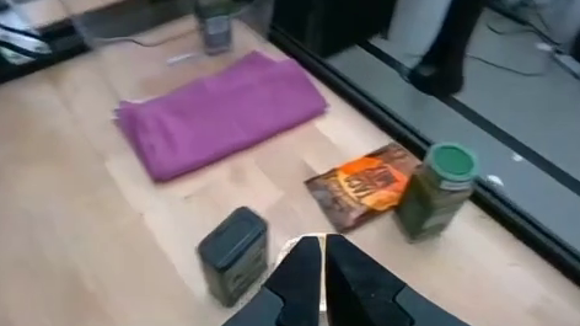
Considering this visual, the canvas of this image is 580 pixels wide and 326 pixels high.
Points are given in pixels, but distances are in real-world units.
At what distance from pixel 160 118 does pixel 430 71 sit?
1658 millimetres

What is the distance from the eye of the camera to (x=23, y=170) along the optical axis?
445mm

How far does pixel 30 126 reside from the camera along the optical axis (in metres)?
0.489

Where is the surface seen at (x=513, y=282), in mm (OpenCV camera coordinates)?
(221, 118, 390)

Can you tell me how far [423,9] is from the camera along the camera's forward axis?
2428mm

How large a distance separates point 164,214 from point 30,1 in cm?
49.7

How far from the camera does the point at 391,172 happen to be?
0.453m

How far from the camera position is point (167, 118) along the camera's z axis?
485mm

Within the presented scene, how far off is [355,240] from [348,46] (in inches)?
71.54

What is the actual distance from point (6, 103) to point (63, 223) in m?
0.221

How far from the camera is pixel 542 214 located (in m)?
1.508

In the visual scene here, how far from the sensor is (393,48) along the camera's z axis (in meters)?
2.163

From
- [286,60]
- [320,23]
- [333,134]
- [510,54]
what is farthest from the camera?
[510,54]

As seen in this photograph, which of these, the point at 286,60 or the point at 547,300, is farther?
the point at 286,60

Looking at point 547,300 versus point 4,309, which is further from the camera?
point 547,300

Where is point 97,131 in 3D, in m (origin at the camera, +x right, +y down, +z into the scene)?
(-0.239, -0.039, 0.489)

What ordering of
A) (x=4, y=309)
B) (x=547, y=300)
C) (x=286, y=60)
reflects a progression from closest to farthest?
1. (x=4, y=309)
2. (x=547, y=300)
3. (x=286, y=60)

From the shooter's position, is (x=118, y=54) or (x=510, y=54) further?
(x=510, y=54)

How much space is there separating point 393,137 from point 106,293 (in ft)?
1.202

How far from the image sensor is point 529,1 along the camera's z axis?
2500 mm

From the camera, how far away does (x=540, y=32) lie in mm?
2323

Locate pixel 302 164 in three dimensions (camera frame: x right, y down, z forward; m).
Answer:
(0.015, 0.002, 0.473)

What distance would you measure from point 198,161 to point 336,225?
0.171 meters
